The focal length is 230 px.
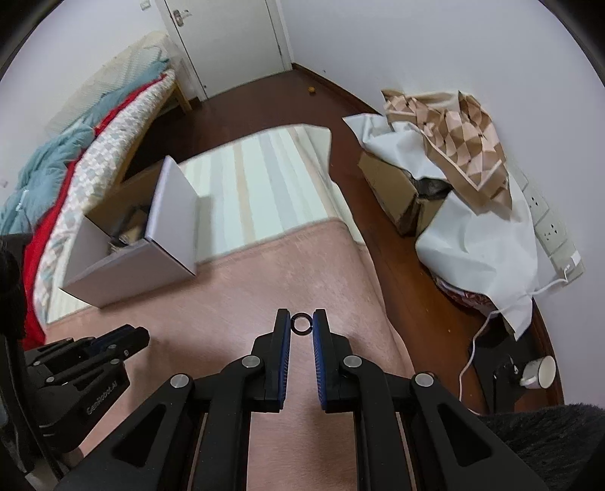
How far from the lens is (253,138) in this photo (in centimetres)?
31.7

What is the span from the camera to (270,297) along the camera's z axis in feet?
0.626

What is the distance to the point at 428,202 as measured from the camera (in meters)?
0.505

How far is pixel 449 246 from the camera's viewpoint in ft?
1.616

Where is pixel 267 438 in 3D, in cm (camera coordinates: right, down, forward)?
(-2.5, 13.6, 13.4)

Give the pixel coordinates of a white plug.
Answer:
[572,260]

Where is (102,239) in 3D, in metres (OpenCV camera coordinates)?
(-0.297, -0.026, 0.255)

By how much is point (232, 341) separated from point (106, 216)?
0.261m

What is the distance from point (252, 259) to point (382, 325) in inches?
4.98

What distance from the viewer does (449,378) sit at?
456 mm

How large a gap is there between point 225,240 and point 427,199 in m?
0.497

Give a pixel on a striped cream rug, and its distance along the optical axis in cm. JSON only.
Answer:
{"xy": [265, 181], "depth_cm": 26.1}

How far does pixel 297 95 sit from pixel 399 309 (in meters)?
1.496

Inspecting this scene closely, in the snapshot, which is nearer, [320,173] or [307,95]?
[320,173]

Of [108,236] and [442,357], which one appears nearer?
[108,236]

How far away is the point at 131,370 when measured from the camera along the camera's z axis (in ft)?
0.571

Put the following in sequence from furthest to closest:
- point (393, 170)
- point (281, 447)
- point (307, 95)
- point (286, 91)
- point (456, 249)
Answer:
point (286, 91)
point (307, 95)
point (393, 170)
point (456, 249)
point (281, 447)

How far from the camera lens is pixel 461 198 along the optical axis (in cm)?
45.8

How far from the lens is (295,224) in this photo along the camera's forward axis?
0.222m
